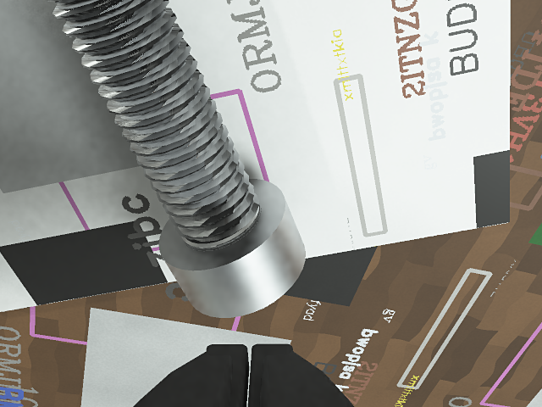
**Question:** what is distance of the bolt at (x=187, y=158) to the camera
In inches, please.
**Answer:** 4.6 in

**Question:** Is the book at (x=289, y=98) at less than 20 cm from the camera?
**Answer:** yes

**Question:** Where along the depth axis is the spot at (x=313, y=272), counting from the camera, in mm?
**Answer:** 197 mm

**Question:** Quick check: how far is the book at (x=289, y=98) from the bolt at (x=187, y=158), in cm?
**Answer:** 3.1 cm

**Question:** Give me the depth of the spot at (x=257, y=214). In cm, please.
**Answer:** 13.3 cm

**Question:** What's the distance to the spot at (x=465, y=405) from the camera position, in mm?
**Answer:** 242 mm

